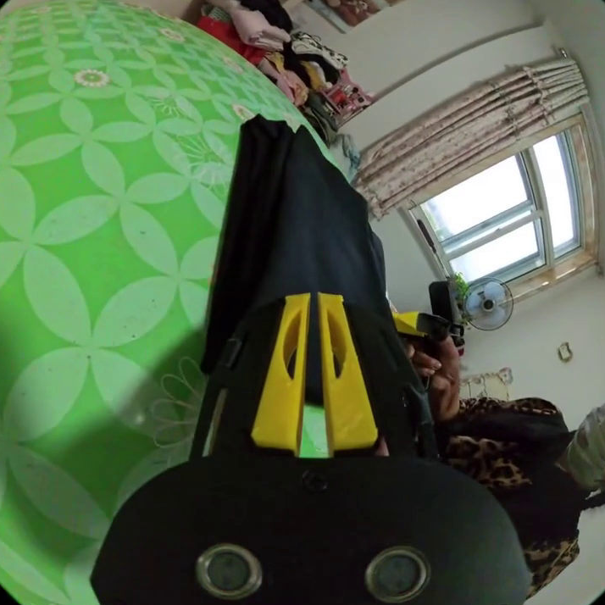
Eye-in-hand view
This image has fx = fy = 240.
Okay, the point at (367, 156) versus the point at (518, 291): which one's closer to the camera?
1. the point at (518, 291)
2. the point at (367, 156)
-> 2
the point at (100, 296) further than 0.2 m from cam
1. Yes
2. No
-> 2
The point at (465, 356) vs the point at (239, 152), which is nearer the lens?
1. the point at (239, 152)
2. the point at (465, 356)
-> 1
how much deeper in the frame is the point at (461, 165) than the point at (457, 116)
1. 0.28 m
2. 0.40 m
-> 1
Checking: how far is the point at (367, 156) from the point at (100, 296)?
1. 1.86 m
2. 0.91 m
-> 1
